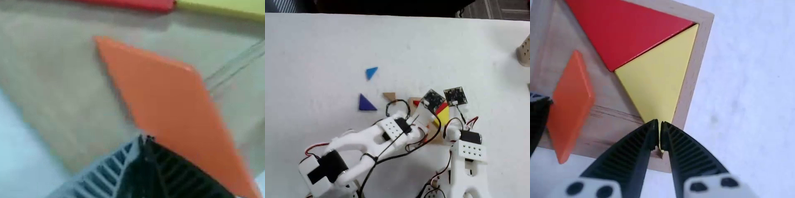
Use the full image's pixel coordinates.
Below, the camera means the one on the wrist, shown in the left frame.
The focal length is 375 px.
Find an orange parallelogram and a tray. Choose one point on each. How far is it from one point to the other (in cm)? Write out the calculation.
Orange parallelogram: pixel (170, 104), depth ~ 12.9 cm
Tray: pixel (7, 71), depth ~ 12.7 cm
Offset across the image ~ 5.6 cm
Depth offset = 12.9 - 12.7 = 0.2 cm
Distance = sqrt(offset across the image**2 + depth offset**2) = sqrt(5.6**2 + 0.2**2) = 5.6 cm
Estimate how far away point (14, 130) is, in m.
0.131
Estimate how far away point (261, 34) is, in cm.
13.4
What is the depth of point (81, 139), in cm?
13.1
